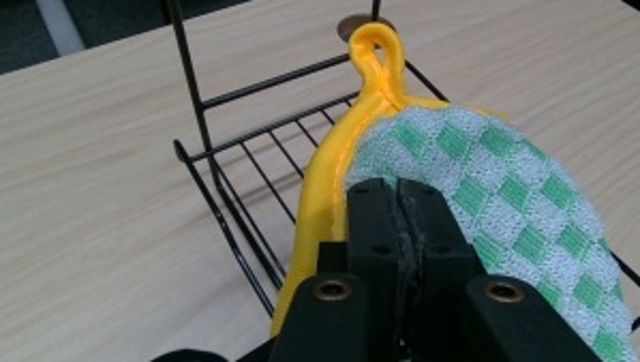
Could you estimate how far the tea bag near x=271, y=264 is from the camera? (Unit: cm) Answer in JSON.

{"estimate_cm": null}

Give a pixel on the pot holder, and its distance along the optical axis in cm. Answer in JSON.

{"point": [497, 204], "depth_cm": 13.8}

Which is nearer in depth, the spot at x=619, y=140 or the spot at x=272, y=3? Answer in JSON.

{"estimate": "spot at x=619, y=140"}

Point to the rack. Answer in JSON.

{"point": [249, 157]}

